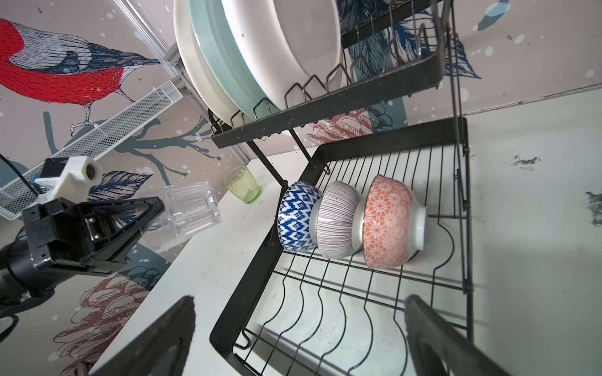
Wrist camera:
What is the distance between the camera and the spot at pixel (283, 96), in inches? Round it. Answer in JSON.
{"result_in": 8}
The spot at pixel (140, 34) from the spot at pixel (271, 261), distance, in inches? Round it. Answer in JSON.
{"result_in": 30}
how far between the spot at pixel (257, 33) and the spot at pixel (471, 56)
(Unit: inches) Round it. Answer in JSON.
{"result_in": 17}
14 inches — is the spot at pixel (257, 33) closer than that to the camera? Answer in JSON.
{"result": true}
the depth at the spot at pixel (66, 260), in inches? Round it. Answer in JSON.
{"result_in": 8}
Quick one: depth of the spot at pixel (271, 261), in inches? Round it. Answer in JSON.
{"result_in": 15}
